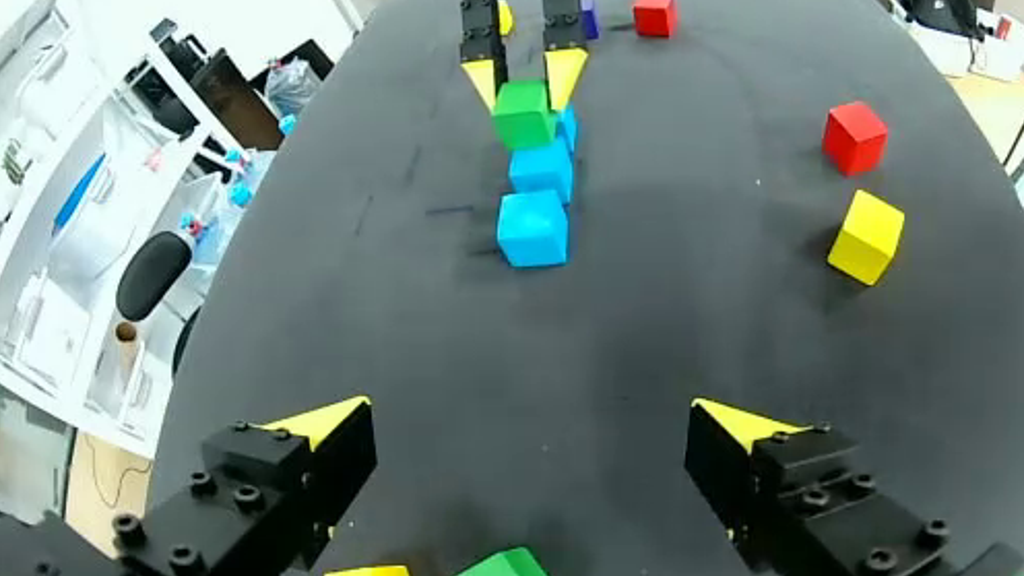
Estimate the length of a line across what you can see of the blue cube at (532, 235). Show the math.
Physical span ≈ 3.9 cm
Edge pixels: (532, 193), (532, 265)
Span in pixels = 265 - 193 = 72 px
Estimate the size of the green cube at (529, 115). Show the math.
Physical span ≈ 3.4 cm
Edge pixels: (494, 115), (554, 115)
Span in pixels = 554 - 494 = 60 px
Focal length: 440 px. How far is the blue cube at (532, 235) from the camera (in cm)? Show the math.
Depth = focal length * physical span / span in pixels = 440 * 3.9 / 72 = 23.8 cm
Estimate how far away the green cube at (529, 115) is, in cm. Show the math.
Depth = focal length * physical span / span in pixels = 440 * 3.4 / 60 = 24.9 cm
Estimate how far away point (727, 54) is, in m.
0.301
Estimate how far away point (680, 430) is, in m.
0.169
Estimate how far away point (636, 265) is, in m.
0.223
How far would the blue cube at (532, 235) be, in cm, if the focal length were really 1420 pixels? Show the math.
Depth = focal length * physical span / span in pixels = 1420 * 3.9 / 72 = 76.9 cm
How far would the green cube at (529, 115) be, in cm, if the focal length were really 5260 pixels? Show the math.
Depth = focal length * physical span / span in pixels = 5260 * 3.4 / 60 = 298.1 cm
